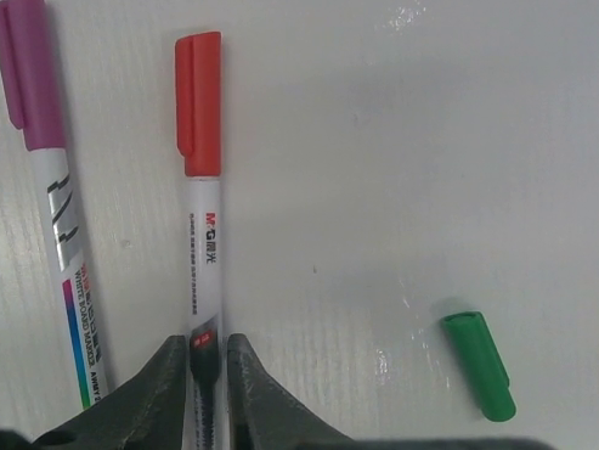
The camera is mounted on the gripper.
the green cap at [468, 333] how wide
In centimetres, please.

1.2 centimetres

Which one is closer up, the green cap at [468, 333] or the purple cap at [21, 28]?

The purple cap

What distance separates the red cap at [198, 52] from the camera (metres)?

0.130 metres

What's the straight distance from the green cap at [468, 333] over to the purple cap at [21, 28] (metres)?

0.162 metres

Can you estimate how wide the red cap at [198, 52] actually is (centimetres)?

1.2 centimetres

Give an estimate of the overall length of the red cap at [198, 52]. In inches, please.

1.5 inches

